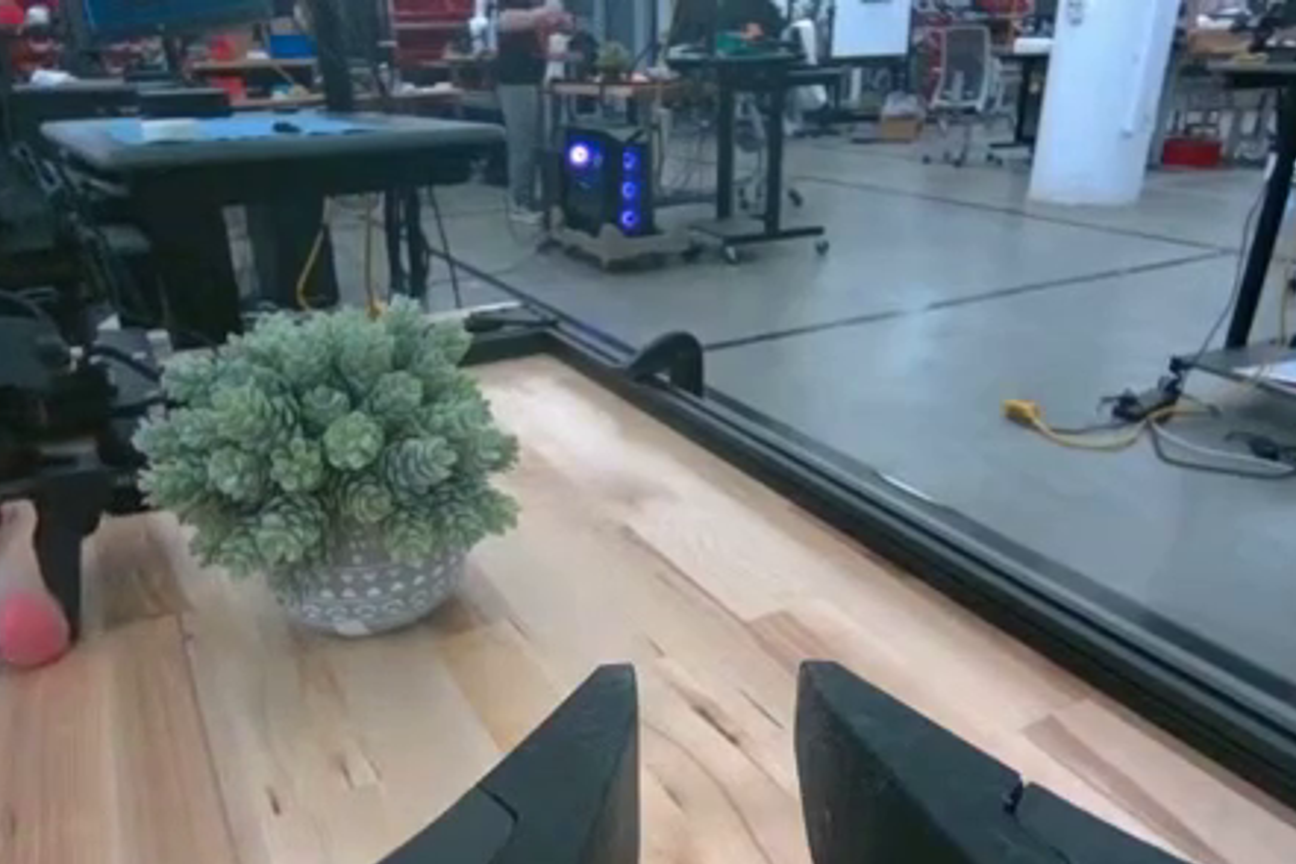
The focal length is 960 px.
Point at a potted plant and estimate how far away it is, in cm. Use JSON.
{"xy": [324, 445], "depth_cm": 35.5}
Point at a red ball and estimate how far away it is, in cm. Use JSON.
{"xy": [24, 621], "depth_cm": 41.2}
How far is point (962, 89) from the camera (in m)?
5.623
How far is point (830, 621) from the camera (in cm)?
43.9
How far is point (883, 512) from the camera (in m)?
0.503
